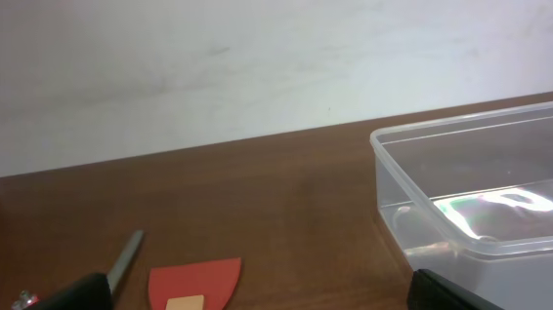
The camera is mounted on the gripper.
Horizontal direction for moving the orange flat-bladed scraper near (190,288) to the container near (474,170)? (left/right)
a. right
b. left
Answer:
a. right
Does the gripper overshoot the container near (474,170) with its fingertips when it advances 0.4 m in its pointing direction?
a. Yes
b. No
Answer:
a. Yes
Which way, up or down in the image, would the container near (474,170) have to slide to end up at the orange flat-bladed scraper near (190,288)?
a. down
b. up
Answer:
a. down
